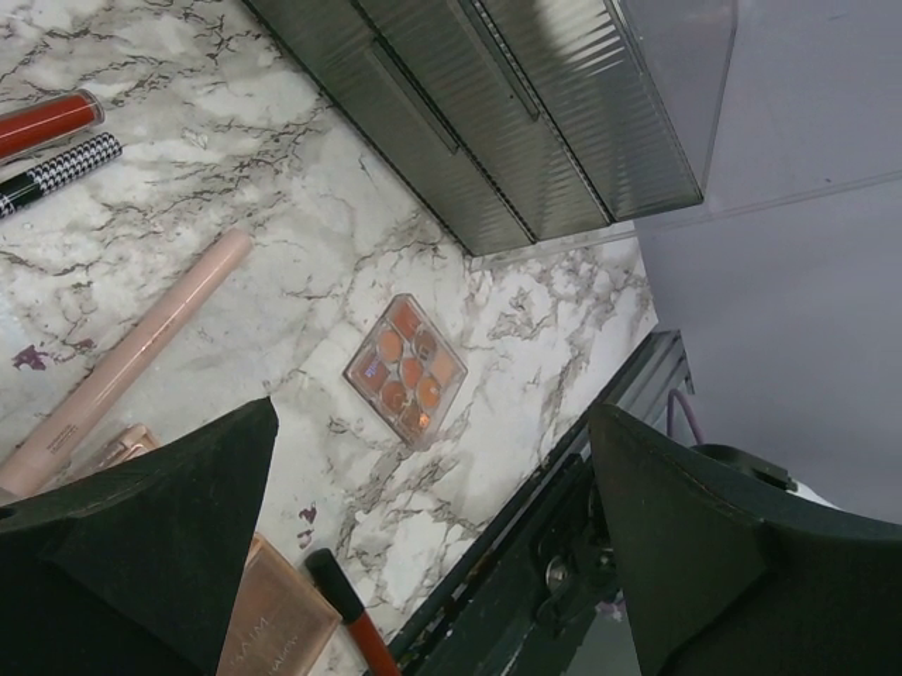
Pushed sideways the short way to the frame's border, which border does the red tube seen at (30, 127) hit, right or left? left
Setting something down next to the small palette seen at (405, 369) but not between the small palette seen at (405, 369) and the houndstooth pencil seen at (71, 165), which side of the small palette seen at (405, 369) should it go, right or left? right
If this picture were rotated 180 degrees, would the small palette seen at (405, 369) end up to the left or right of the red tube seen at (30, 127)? left
